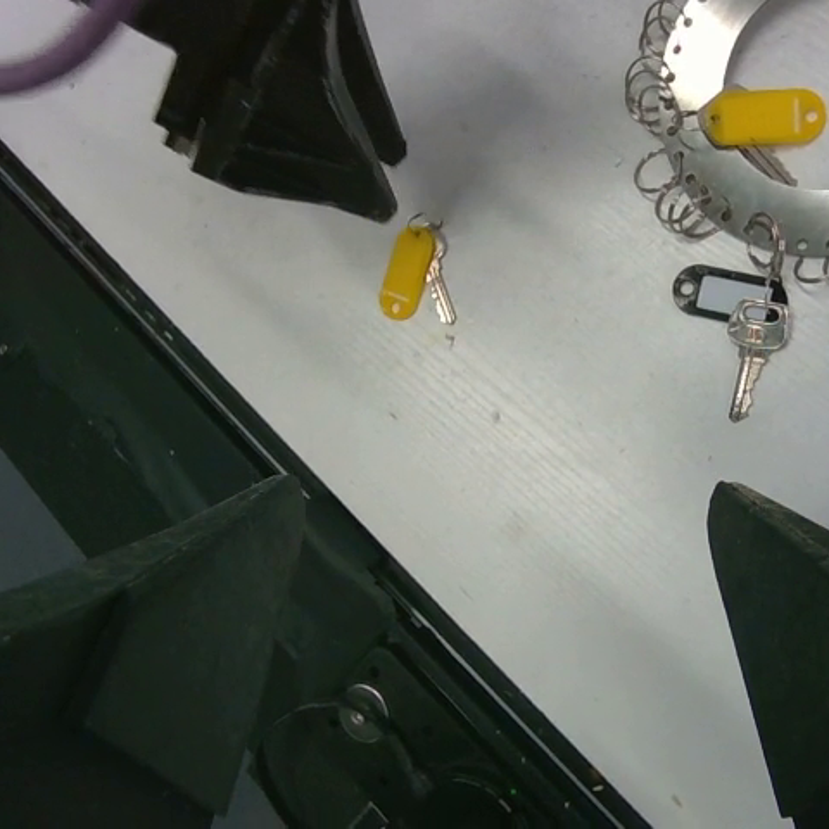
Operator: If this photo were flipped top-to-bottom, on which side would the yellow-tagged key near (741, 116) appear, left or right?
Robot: right
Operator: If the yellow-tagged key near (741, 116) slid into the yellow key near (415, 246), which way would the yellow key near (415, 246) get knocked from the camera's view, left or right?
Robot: left
